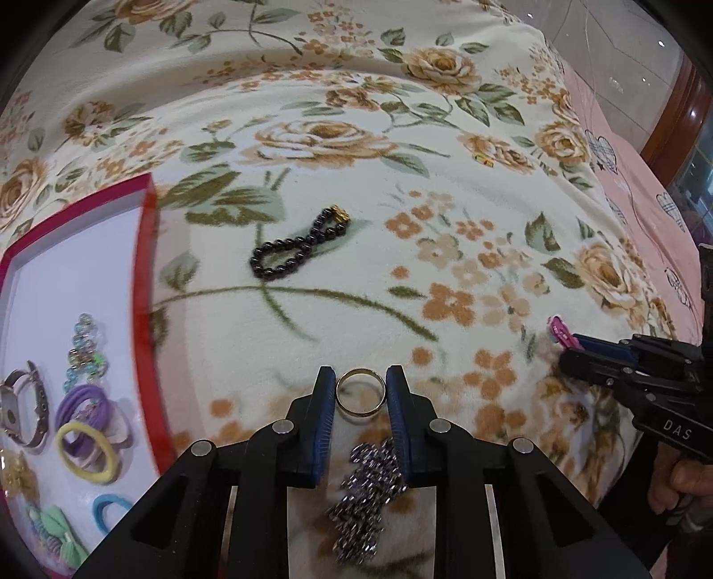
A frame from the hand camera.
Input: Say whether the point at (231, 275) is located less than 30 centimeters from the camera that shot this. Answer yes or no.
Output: Yes.
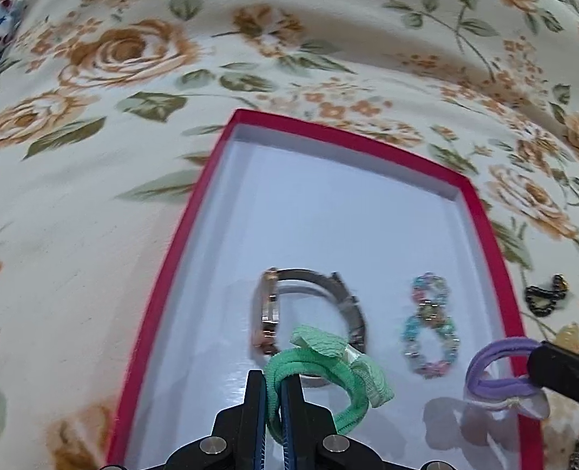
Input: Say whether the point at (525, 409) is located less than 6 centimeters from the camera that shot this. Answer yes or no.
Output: No.
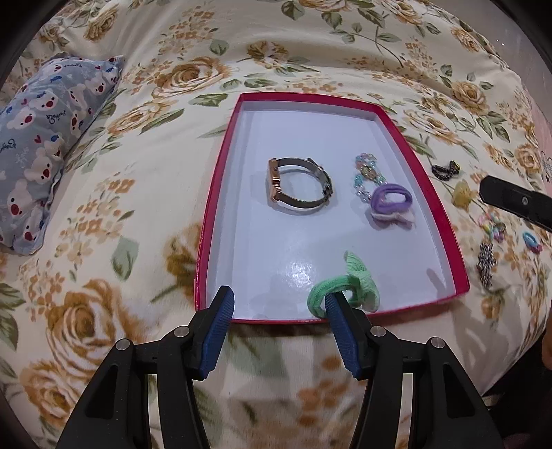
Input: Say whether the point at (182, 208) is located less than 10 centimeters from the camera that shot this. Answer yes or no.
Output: No.
